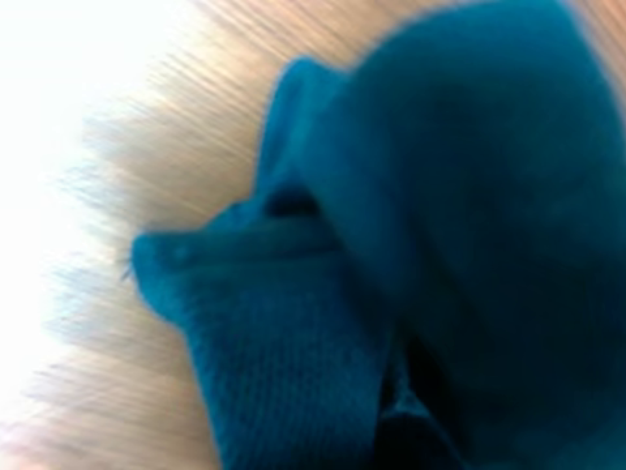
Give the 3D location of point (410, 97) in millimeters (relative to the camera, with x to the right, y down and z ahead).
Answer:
(22, -31, 93)

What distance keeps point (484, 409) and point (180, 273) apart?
8.8 cm

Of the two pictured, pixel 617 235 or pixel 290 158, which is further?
pixel 617 235

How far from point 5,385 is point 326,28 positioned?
96 mm

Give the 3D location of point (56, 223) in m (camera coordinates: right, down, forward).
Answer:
(-0.048, -0.002, 0.081)

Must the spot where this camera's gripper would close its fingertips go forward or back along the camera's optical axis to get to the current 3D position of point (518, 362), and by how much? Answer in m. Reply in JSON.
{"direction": "forward", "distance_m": 0.018}

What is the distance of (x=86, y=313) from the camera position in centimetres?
8.7

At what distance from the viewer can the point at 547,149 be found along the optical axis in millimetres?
105

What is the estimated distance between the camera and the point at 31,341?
0.086 meters

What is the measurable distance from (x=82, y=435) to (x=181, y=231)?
0.050 meters

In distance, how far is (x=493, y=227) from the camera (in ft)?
0.343

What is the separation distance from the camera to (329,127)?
0.089 meters

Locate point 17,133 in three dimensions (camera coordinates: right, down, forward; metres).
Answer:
(-0.052, -0.018, 0.076)

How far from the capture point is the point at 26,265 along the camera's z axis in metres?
0.082

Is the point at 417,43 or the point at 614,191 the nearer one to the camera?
the point at 417,43

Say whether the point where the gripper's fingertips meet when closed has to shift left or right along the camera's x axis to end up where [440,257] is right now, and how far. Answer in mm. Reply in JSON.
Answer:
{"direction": "right", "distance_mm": 28}

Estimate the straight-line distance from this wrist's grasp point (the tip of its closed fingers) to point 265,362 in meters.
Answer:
0.027

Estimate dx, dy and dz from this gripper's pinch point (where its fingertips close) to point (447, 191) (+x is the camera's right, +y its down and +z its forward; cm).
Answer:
(2.9, -4.4, 0.5)

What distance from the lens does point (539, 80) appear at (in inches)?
3.98

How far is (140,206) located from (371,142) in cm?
4.9

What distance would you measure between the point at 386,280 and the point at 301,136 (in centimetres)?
3.8

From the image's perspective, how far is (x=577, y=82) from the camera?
0.104 m

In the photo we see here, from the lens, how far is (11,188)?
7.8 centimetres

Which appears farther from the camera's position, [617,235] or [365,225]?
[617,235]

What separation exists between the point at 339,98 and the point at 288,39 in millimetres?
15
